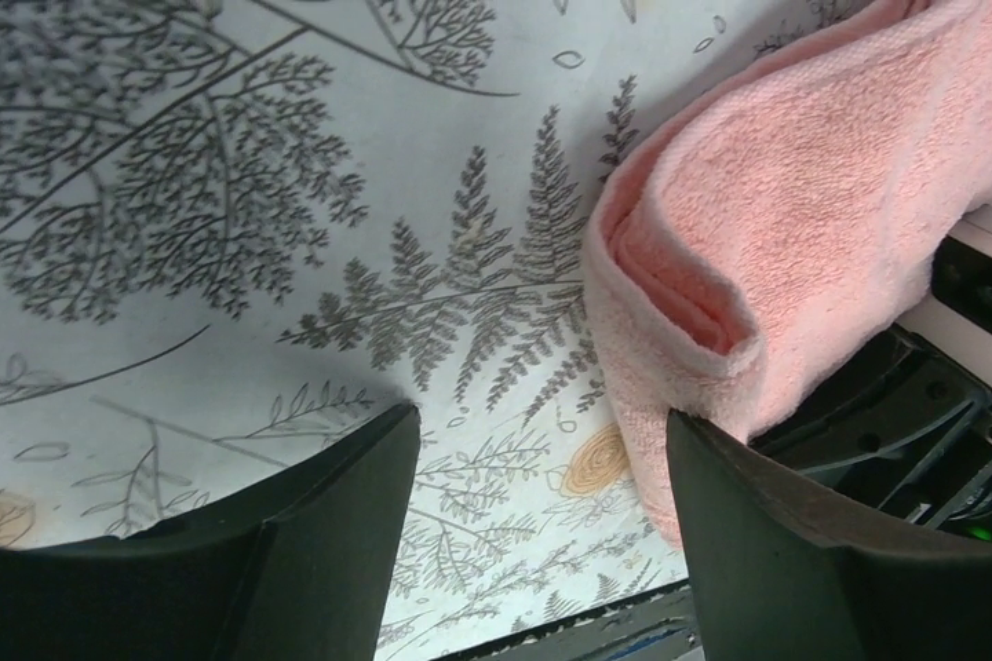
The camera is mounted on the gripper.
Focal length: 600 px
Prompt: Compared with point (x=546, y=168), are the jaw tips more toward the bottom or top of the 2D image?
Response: bottom

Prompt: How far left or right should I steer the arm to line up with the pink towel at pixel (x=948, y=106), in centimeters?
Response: right by 11.2

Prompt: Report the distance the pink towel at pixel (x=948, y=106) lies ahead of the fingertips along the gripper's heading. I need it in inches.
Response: 2.8

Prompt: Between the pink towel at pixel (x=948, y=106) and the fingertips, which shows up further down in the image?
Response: the fingertips

